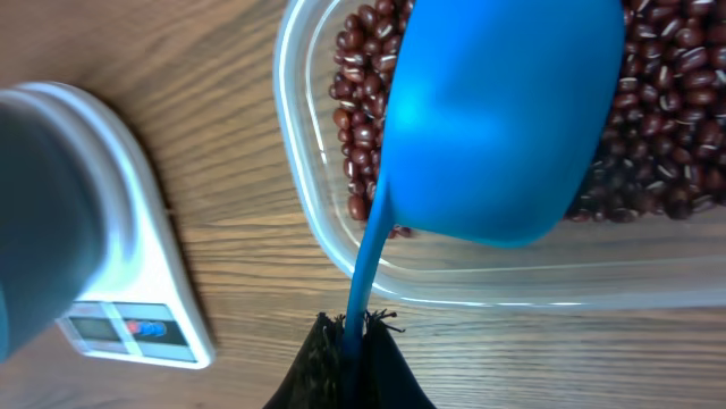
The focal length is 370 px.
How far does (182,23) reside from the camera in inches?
8.39

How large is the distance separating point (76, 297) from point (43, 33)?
0.184 m

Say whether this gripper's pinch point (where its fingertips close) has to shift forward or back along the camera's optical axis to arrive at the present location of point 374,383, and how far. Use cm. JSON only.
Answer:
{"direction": "back", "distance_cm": 3.3}

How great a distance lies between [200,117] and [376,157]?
14.4cm

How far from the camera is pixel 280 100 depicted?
0.121m

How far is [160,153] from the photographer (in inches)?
9.74

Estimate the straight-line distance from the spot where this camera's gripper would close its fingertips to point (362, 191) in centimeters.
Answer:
5.8

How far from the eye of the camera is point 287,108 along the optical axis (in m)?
0.121

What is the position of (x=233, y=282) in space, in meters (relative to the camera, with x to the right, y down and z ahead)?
(-0.089, 0.056, 0.258)

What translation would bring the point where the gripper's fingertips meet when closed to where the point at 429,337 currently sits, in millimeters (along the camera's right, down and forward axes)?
(41, 44, 120)

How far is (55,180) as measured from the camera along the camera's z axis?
0.641 feet

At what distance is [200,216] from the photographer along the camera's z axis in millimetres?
251

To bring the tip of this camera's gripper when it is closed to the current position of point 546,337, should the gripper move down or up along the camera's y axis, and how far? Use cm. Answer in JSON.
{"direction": "down", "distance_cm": 3.5}

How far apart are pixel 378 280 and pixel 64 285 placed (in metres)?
0.191

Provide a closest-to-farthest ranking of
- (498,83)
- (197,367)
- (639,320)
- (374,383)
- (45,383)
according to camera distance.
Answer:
(374,383), (498,83), (639,320), (197,367), (45,383)

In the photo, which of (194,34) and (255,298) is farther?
(255,298)

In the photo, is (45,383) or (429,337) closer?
(429,337)

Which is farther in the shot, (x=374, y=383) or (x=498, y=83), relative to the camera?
(x=498, y=83)

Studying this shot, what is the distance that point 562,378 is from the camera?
19.3 centimetres

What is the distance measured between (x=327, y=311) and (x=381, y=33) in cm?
17.1

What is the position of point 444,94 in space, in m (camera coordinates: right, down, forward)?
(0.022, -0.028, 0.096)

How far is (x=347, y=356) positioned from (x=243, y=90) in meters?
0.180

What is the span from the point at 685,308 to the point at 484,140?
5.73 inches

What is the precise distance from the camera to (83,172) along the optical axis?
213 millimetres

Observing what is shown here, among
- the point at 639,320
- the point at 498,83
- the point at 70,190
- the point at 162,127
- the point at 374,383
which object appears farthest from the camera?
the point at 162,127

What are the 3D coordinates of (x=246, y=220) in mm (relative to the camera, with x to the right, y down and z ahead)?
(-73, 12, 238)

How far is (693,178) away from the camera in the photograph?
117 mm
